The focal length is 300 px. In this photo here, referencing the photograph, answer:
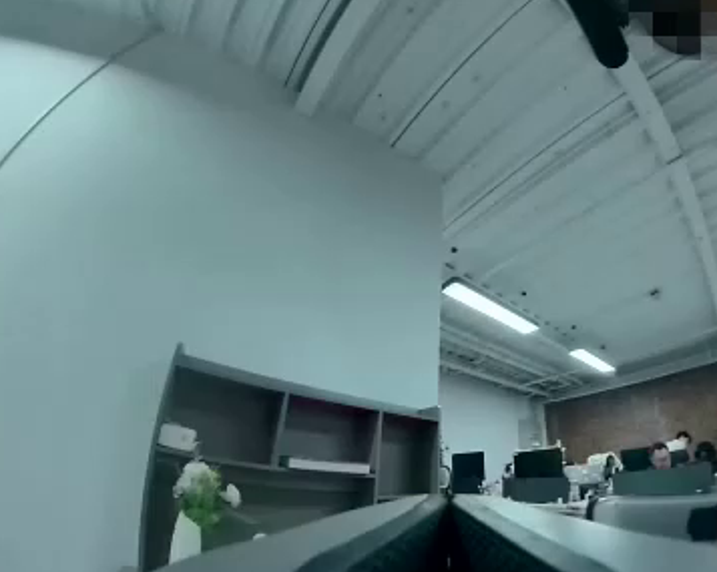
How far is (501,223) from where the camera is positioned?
2274 mm

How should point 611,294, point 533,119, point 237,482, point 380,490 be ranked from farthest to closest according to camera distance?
point 611,294 → point 533,119 → point 380,490 → point 237,482

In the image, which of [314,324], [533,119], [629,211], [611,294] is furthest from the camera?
[611,294]

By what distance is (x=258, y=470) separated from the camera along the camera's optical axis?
0.81 m

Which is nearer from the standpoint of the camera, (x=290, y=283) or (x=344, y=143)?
(x=290, y=283)

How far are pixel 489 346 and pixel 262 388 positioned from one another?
337.0cm

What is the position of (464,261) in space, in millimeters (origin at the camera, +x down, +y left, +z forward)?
(-248, -980, 2724)

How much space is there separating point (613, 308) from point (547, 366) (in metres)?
1.45

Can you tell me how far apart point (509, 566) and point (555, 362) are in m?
4.77

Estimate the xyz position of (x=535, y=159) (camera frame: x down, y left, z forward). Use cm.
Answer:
(-88.9, -110.8, 174.1)

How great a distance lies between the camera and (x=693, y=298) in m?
2.13

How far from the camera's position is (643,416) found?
297.0 cm

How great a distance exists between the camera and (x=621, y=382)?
11.067ft

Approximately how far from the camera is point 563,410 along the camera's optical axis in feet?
13.36

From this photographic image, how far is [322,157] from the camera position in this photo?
159.0cm

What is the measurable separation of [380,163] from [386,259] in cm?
68.8

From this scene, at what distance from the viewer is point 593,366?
137.01 inches

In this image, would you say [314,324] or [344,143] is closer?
[314,324]

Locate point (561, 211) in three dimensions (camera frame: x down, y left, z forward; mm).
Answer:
(-645, -1527, 2010)

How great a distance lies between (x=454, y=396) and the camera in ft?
11.81

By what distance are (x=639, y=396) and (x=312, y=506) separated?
5142mm

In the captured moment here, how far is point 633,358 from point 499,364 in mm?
2300

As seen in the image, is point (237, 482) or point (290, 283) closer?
point (237, 482)
